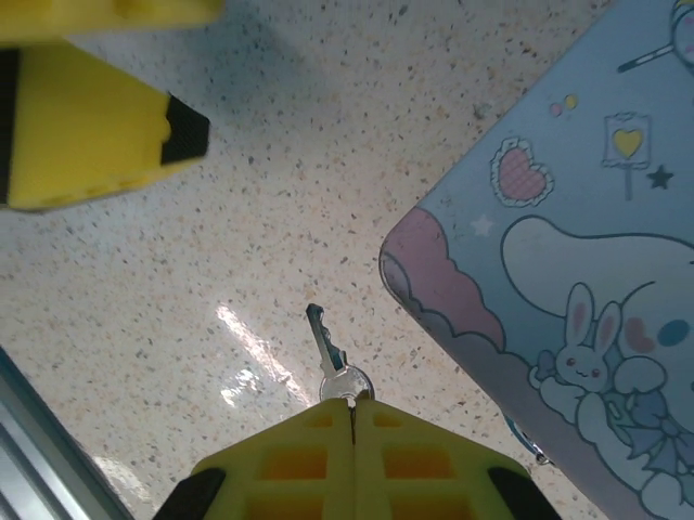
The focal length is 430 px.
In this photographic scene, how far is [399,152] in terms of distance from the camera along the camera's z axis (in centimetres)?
20.3

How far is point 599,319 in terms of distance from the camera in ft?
0.371

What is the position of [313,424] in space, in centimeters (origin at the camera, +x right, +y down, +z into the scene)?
(-0.7, 3.0, 8.0)

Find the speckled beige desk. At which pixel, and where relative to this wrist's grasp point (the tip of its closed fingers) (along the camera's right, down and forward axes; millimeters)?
(217, 249), offset (-71, -42, 133)

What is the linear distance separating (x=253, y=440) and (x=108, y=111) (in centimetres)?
11.7

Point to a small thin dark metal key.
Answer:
(329, 349)

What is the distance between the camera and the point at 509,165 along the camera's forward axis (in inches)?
4.71

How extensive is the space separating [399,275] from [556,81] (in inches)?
2.74

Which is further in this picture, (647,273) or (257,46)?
(257,46)

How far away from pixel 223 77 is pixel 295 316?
0.135 m

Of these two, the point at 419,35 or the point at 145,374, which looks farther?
the point at 145,374

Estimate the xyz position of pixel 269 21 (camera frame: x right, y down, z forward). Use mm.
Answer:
(-42, -129, 222)

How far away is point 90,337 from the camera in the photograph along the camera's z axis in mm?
246

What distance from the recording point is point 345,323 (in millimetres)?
208

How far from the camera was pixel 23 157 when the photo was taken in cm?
12.7

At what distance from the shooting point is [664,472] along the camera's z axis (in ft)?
0.355

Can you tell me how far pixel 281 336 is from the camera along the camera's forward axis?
0.709ft

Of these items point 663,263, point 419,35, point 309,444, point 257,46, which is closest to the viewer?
point 309,444

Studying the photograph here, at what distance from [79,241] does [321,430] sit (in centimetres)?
23.6
